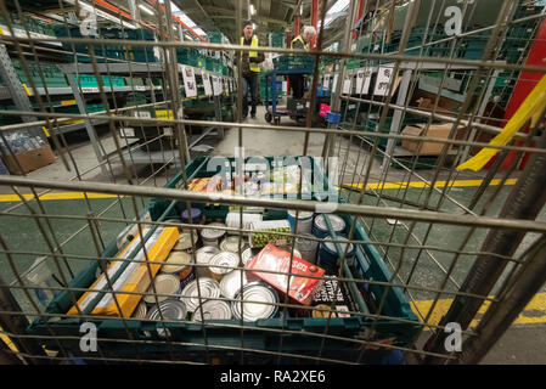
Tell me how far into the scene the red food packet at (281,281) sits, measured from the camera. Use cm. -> I'd estimate 43.7cm.
